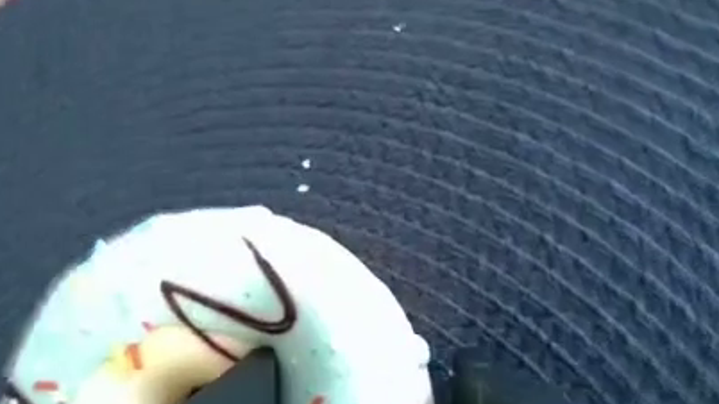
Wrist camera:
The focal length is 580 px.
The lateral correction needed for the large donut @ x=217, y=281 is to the left.
